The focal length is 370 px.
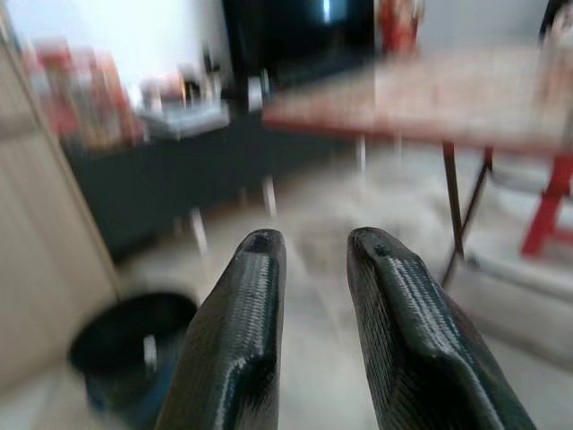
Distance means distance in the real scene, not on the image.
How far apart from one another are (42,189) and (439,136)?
0.930 m

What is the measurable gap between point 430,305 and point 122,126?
134.5 cm

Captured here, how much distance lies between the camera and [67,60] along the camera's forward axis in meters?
1.101

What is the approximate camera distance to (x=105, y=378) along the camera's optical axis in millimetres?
918

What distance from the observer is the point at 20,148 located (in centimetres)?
86.8

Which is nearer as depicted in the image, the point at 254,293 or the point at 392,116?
the point at 254,293

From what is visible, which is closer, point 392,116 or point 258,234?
point 258,234

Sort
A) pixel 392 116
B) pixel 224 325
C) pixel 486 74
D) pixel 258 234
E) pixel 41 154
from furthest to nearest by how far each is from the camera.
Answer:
pixel 41 154, pixel 486 74, pixel 392 116, pixel 258 234, pixel 224 325

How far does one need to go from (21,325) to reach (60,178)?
41.5 cm

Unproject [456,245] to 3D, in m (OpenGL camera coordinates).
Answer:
(0.459, -0.087, -0.993)

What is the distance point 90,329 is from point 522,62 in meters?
1.211

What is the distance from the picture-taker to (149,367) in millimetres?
985

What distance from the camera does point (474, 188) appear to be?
102.4cm

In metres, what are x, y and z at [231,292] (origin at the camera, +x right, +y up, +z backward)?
(-0.010, -0.015, -0.067)

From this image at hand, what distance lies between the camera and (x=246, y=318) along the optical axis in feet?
0.202

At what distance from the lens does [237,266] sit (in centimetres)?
7.4

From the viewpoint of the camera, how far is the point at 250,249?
0.081 metres

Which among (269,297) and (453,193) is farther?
(453,193)

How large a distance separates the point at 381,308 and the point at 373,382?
21 millimetres

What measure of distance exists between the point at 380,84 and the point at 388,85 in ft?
0.074

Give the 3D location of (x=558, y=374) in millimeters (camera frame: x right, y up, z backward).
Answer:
(680, -407, -916)

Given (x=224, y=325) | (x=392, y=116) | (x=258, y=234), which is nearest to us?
(x=224, y=325)

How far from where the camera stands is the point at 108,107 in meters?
1.201
